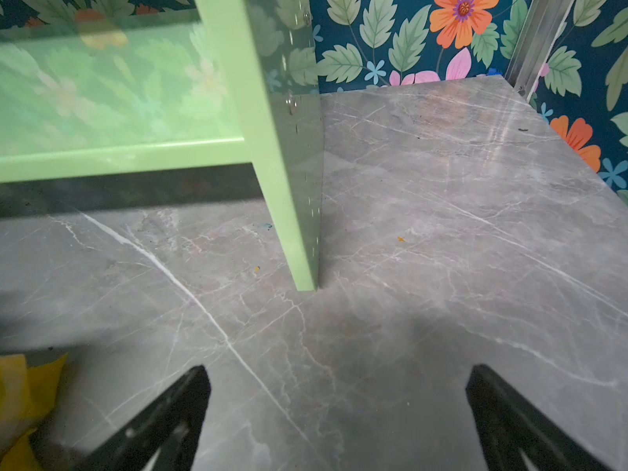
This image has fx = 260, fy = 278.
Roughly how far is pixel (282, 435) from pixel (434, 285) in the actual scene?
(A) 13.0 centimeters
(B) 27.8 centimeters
A
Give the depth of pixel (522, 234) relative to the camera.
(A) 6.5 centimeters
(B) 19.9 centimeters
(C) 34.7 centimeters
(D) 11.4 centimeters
B
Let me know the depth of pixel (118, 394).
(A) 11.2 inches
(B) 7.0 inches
B
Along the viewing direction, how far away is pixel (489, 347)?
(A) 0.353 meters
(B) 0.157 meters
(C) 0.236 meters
B
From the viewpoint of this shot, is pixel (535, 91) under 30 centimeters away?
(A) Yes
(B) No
B
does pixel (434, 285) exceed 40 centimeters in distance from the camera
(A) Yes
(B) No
B
